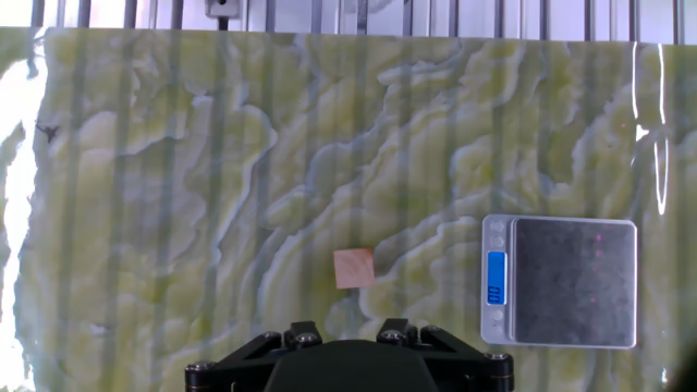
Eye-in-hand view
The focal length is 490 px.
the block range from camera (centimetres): 38.8
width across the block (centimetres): 2.9
